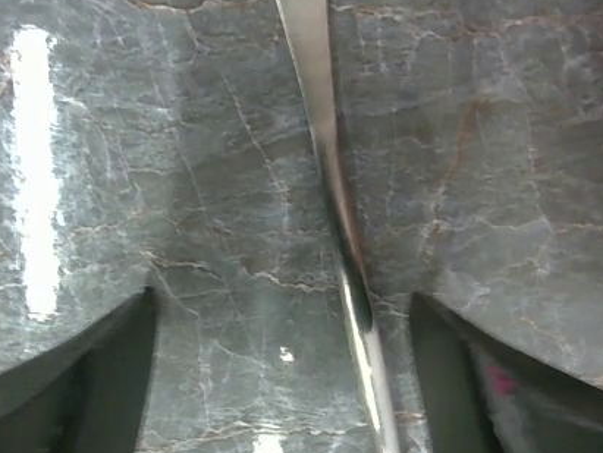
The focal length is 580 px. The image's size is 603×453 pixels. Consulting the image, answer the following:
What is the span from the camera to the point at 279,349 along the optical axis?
0.161 meters

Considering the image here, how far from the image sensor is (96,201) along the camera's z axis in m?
0.141

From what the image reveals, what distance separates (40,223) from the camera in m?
0.142

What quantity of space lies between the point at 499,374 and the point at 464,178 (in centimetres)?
6.5

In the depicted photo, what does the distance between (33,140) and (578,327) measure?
6.09 inches

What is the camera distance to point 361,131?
0.139 metres

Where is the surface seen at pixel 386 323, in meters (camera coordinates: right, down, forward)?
(0.024, 0.027, 0.160)

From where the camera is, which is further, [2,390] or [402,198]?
[402,198]

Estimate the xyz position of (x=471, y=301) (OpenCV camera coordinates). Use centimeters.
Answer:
(4.7, 2.1, 15.9)

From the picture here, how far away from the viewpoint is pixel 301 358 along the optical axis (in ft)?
0.533

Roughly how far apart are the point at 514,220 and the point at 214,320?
8.4cm

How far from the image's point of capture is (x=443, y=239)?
0.152 metres

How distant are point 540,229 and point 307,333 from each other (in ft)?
0.225

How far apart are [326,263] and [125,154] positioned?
5.8 cm

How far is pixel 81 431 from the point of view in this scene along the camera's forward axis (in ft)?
0.307

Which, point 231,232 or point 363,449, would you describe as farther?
point 363,449

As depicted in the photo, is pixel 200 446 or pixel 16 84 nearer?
pixel 16 84

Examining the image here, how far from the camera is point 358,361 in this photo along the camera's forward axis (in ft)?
0.537

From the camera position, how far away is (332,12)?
0.128 metres

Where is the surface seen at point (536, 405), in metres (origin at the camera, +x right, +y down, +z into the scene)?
(0.032, 0.025, 0.079)

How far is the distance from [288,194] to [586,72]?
7.7cm

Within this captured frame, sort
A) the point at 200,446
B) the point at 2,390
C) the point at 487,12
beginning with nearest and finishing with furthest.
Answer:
the point at 2,390
the point at 487,12
the point at 200,446

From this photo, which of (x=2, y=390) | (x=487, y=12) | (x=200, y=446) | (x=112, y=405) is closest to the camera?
(x=2, y=390)
